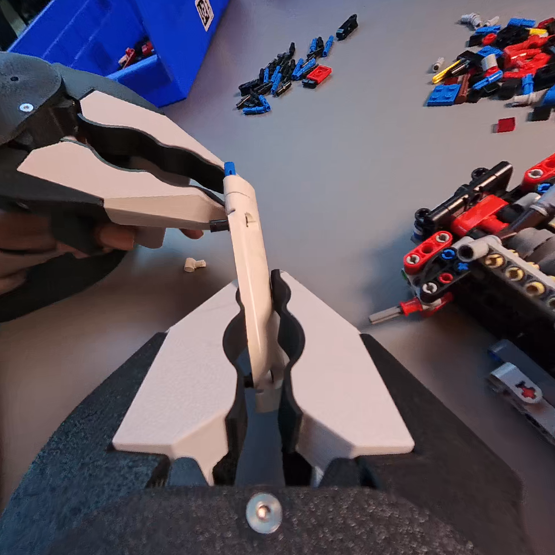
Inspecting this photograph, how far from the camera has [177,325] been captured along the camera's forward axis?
0.311 feet

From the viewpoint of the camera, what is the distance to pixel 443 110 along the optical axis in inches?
8.61

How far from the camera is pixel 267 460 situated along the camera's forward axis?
0.463ft

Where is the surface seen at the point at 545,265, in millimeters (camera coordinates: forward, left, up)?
(117, -98, 3)

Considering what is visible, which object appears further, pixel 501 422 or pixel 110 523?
pixel 501 422

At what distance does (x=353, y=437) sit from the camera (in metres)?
0.063

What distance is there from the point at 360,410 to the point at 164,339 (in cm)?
5.8

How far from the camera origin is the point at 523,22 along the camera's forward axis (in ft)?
0.744

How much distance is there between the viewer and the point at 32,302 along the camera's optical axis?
0.265 metres

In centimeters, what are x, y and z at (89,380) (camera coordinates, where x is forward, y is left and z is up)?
(20.6, 13.5, -7.5)

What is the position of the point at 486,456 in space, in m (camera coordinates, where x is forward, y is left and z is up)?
(0.115, -0.081, -0.070)

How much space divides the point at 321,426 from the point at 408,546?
0.98 inches

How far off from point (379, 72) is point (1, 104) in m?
0.257

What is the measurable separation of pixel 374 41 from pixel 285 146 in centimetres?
13.0

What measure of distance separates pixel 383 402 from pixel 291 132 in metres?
0.247

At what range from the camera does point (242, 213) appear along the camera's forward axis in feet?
0.426

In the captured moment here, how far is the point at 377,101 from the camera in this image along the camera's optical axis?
24.7cm

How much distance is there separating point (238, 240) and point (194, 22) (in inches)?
15.62

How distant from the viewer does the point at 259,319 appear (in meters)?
0.114

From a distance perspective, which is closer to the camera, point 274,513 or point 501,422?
point 274,513
